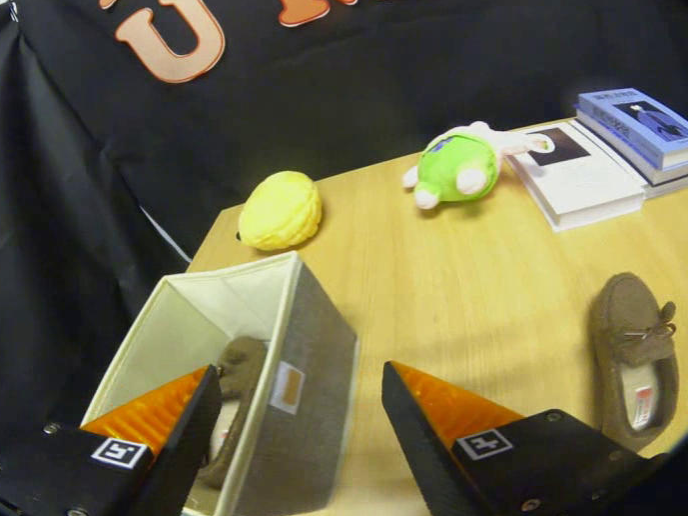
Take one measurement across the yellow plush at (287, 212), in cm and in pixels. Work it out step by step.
Actual size ≈ 14.3 cm
Edge pixels: (240, 212), (323, 212)
Apparent size = 323 − 240 = 83 px
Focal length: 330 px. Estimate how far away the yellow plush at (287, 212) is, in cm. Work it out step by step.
Distance = focal length × actual size / apparent size = 330 × 14.3 / 83 = 56.9 cm
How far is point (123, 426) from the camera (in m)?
0.08
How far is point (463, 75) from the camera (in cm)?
57.2
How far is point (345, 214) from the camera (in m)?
0.61
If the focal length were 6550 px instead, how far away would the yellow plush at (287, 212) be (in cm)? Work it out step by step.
Distance = focal length × actual size / apparent size = 6550 × 14.3 / 83 = 1128.5 cm
